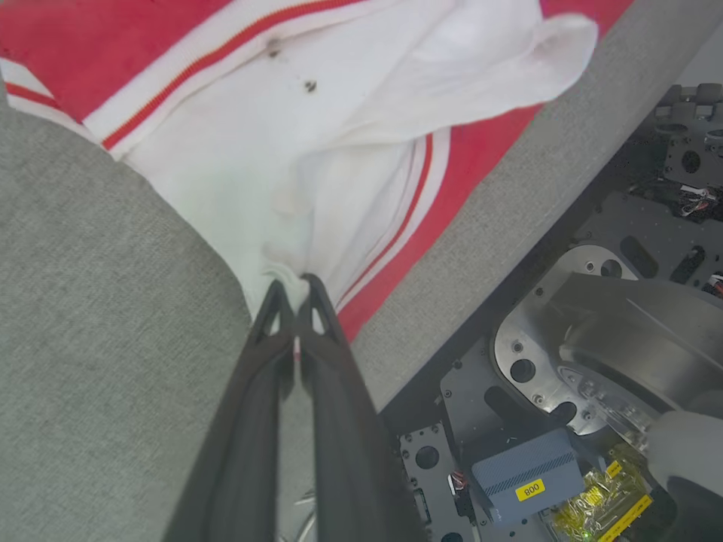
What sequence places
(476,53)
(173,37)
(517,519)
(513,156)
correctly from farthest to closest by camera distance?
1. (517,519)
2. (513,156)
3. (476,53)
4. (173,37)

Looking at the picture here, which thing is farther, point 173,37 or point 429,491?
point 429,491

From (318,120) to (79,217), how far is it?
0.100m

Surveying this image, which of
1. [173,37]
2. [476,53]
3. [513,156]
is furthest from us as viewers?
[513,156]

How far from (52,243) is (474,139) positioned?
0.178 m

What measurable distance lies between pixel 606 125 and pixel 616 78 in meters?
0.023

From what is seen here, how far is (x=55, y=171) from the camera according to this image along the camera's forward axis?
0.415ft

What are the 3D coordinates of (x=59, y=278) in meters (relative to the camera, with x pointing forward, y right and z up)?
(0.132, -0.120, -0.003)

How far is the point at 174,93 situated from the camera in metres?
0.121

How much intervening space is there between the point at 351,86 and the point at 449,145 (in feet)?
0.163

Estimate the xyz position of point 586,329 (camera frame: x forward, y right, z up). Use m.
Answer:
(0.359, 0.204, -0.053)

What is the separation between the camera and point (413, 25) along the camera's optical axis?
0.131 meters

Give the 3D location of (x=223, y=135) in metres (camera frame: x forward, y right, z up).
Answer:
(0.126, -0.049, 0.049)

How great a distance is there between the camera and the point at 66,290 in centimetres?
13.3

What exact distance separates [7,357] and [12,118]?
3.76 inches

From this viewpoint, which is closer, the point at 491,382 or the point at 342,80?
the point at 342,80

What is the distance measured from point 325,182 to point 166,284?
77mm

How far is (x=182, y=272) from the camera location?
0.470ft

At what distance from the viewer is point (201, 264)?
0.475ft

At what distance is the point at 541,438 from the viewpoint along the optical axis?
0.402 meters

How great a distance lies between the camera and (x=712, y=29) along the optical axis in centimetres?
20.1

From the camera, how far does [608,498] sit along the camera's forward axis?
423 mm

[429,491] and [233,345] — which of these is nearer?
[233,345]
